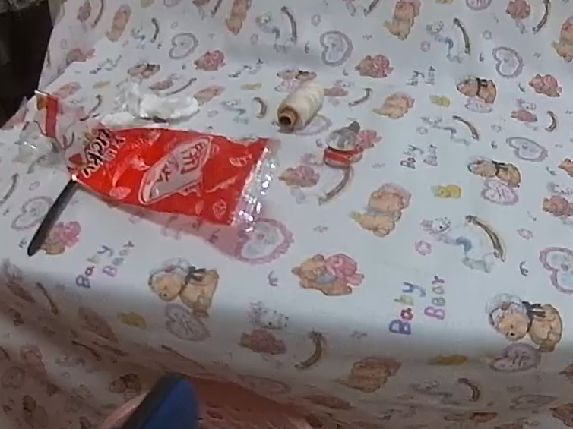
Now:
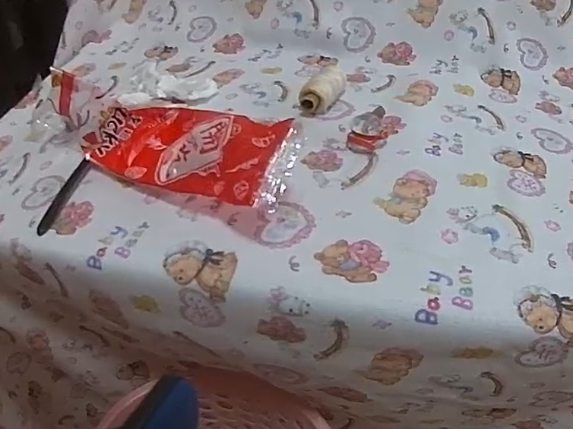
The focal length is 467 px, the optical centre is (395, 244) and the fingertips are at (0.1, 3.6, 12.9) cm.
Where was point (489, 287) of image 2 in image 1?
[461, 296]
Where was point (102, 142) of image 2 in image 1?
[87, 163]
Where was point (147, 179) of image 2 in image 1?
[131, 199]
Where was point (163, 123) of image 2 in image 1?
[146, 143]
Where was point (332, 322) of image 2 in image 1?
[310, 334]
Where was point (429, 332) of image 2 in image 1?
[404, 341]
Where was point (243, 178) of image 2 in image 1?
[222, 198]
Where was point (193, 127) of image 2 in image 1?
[174, 148]
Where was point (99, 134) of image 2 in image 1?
[84, 156]
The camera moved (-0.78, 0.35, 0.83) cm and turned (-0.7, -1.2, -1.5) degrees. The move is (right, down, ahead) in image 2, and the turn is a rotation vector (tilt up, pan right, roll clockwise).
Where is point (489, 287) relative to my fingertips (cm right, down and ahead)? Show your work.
In image 1: (461, 296)
Lens distortion: small
With the camera's turn undone = (461, 296) rotated by (0.7, 1.2, 1.5) degrees = (470, 292)
Disparity in x = 470 - 489 = -19 px
Pixels from centre = 470 - 395 = 75 px
Depth = (focal length * move right - pixels from centre * move ahead) / disparity = (467 * (-0.78) - 75 * 0.83) / (-19) = (-364.26 - 62.25) / (-19) = -426.51 / (-19) = 22.4 cm
Right of the camera = (x - centre x) * depth / focal length = (489 - 395) * 22.4 / 467 = 4.5 cm
Down from the camera = (y - centre y) * depth / focal length = (287 - 244) * 22.4 / 467 = 2.1 cm
Offset = (right, down, depth) - fingertips = (4.5, 2.1, 22.4) - (0.1, 3.6, 12.9) = (4.4, -1.5, 9.5) cm
Is that point where the fingertips would close? no
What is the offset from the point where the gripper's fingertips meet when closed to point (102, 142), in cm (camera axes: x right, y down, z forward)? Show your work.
In image 1: (87, 163)
Lens distortion: too large to triangulate
Depth: about 24.8 cm
Right of the camera: about -18.6 cm
Down from the camera: about -6.5 cm
Offset = (right, down, depth) - fingertips = (-18.6, -6.5, 24.8) - (0.1, 3.6, 12.9) = (-18.7, -10.1, 11.9) cm
Is that point where the fingertips would close? no
